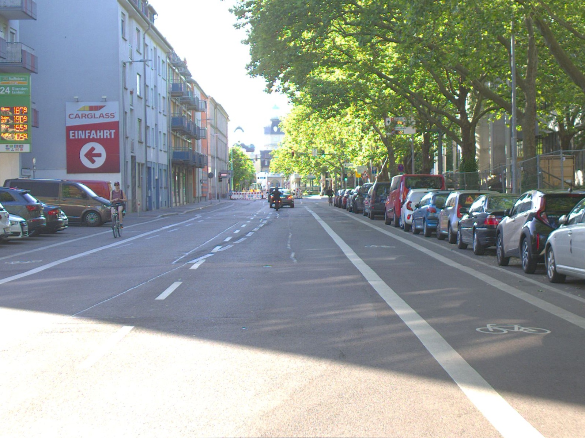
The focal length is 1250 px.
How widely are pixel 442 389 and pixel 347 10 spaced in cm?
3504

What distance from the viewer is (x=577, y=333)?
13370mm

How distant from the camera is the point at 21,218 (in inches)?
1409

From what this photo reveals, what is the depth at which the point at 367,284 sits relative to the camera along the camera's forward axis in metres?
19.4

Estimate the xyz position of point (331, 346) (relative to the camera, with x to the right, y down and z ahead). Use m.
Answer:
(0.38, 1.24, 12.22)

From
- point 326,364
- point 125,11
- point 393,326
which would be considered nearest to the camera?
point 326,364

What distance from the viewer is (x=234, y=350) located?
11894 mm

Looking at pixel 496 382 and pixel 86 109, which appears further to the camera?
pixel 86 109

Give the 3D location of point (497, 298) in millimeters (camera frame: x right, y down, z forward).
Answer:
(2857, 1100, 17462)

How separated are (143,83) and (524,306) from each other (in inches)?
2499

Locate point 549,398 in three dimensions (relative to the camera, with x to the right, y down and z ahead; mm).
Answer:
(1929, 1338, 9396)

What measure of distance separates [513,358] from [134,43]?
63.1 meters

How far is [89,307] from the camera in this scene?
1594 cm

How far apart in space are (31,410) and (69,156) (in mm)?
63439

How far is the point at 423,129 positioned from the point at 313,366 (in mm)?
65555

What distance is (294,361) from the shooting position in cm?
1112

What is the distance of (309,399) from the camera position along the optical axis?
9.21 meters

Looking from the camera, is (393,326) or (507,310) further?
(507,310)

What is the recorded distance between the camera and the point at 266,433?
8.02 meters

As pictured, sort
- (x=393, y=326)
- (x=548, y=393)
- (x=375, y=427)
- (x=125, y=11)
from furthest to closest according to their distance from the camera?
(x=125, y=11) → (x=393, y=326) → (x=548, y=393) → (x=375, y=427)

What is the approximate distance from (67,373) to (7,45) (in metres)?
47.8

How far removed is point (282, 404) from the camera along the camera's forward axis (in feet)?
29.8

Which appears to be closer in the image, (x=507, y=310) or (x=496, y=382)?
(x=496, y=382)
